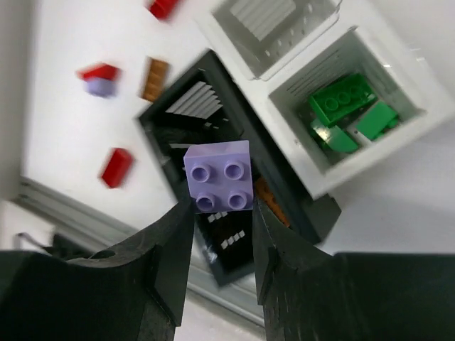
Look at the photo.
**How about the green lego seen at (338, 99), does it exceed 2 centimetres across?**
Yep

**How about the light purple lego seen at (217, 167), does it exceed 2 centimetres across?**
Yep

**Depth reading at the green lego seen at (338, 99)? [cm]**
25.8

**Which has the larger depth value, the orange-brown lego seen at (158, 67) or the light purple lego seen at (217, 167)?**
orange-brown lego

